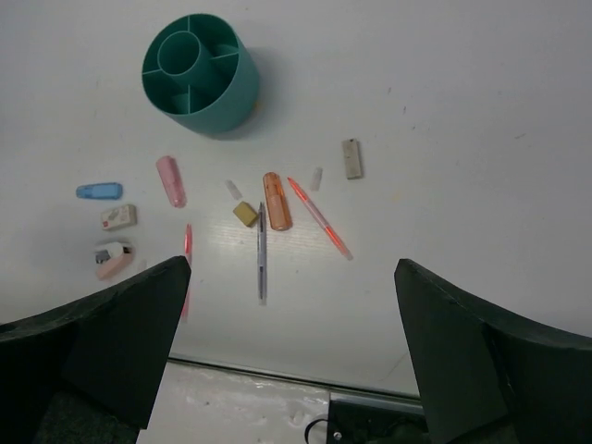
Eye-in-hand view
[INFO] the small whitish cap at [231, 185] lateral position vs fingertips: Left: 10.5 centimeters.
[INFO] the ribbed teal tub at [200, 76] range from camera: 47.0 centimeters.
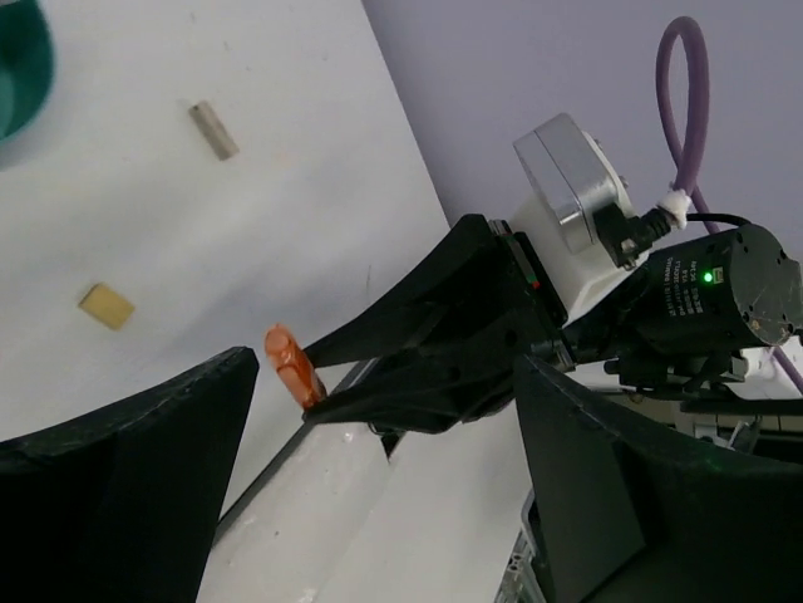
[INFO] the small tan block at [104, 304] lateral position vs fingertips: Left: 22.3 centimeters.
[INFO] the small tan block at [104, 304] range from camera: 37.5 centimeters.
